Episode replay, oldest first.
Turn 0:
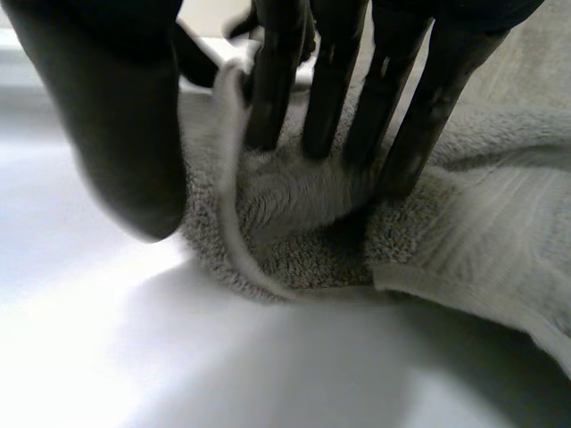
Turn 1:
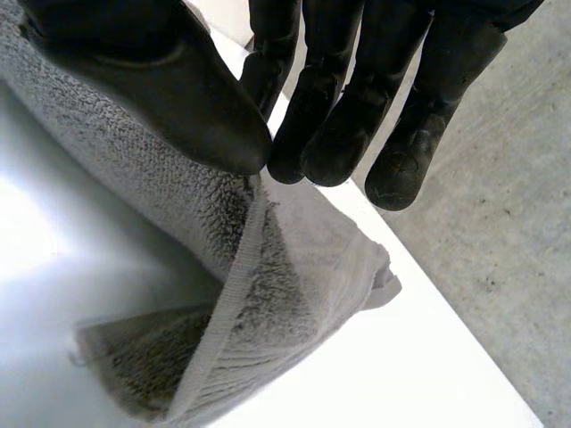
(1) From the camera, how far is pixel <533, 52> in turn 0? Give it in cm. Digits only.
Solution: 51.8
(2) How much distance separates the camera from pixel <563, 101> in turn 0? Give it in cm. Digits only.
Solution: 51.3
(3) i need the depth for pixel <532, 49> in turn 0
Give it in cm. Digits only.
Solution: 51.8
